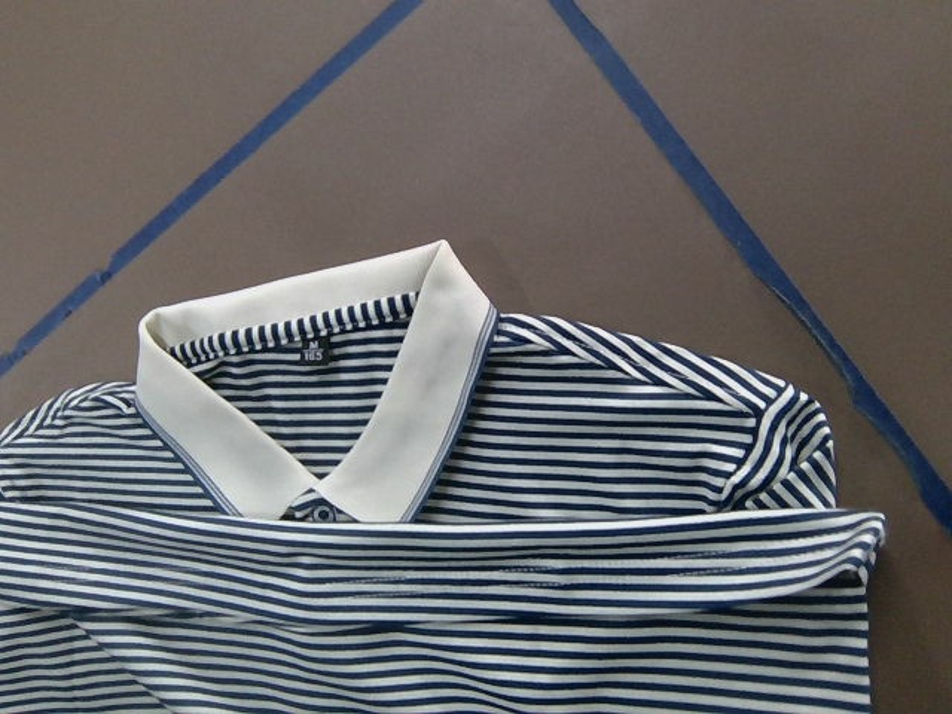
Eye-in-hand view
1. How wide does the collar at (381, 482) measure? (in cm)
11.6cm
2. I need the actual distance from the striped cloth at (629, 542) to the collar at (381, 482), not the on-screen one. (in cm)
11.2cm
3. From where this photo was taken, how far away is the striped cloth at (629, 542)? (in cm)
27.4cm
